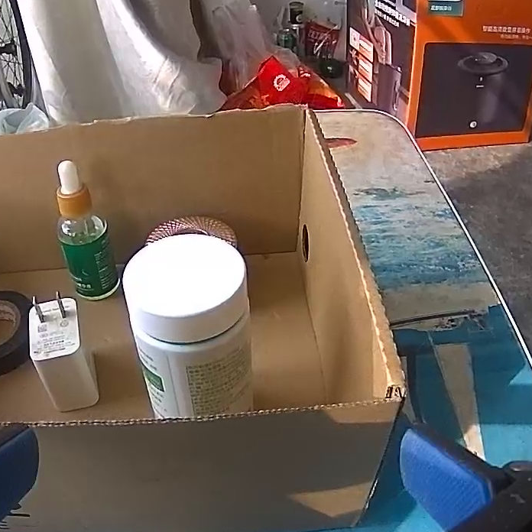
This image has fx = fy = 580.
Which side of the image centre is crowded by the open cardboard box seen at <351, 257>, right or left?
right
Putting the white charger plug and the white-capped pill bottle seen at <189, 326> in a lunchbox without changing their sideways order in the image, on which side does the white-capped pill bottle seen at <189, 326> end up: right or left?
right
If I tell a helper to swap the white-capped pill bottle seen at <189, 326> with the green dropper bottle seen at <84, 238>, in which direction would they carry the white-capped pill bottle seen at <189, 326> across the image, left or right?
left
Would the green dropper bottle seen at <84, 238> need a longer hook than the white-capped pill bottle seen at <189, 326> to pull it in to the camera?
yes
